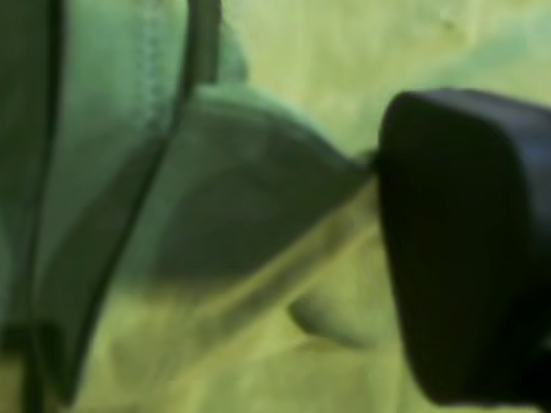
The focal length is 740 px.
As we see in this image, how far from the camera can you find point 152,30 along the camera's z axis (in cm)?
9.1

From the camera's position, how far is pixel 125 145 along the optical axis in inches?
3.56

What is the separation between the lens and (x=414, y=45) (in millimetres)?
153

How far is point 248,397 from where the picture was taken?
0.144 m

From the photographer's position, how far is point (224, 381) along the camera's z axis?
5.51 inches

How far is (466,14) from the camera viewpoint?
161 mm

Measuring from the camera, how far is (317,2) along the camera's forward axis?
14.1 cm

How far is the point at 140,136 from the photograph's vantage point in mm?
91

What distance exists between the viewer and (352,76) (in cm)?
14.2
